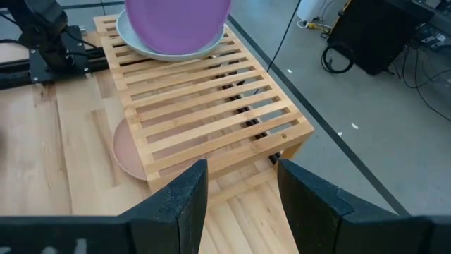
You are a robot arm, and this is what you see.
planar fingertip move to the plate near x=176, y=25: Left: 9cm / up: 8cm.
fingertip plane to the plate near x=176, y=25: 31cm.
